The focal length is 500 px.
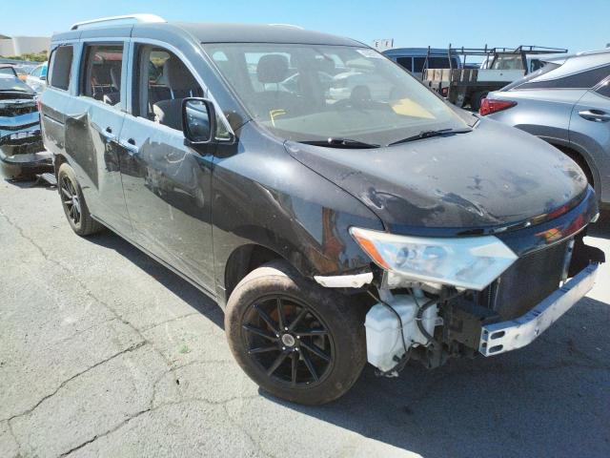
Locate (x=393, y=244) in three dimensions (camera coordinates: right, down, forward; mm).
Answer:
(352, 63, 1980)

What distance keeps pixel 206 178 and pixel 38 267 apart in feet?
8.30

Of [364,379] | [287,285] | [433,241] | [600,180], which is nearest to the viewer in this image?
[433,241]

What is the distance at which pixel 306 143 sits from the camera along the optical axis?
2.44 meters

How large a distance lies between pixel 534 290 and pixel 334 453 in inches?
48.8

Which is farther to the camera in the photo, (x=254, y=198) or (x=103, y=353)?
(x=103, y=353)

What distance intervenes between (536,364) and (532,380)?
0.56 ft

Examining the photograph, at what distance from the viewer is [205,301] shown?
375cm

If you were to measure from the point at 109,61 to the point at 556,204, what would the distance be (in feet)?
11.7

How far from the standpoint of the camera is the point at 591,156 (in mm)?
4672

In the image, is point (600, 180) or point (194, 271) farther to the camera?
point (600, 180)

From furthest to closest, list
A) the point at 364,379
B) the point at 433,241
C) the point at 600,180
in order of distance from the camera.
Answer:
the point at 600,180 > the point at 364,379 > the point at 433,241

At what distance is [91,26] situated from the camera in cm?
428

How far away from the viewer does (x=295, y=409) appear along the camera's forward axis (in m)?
2.61

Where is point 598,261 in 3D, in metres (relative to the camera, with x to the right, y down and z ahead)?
(1.62, 0.18, 2.75)

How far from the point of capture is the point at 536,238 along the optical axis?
2.17m

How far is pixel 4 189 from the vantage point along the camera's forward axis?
7223mm

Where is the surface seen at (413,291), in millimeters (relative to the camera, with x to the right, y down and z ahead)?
(471, 272, 2162)

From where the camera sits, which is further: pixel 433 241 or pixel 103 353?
pixel 103 353

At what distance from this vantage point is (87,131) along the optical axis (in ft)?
13.2

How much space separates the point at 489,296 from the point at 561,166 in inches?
41.3

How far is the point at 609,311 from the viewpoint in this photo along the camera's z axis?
11.6ft

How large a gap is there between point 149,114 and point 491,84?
39.9ft
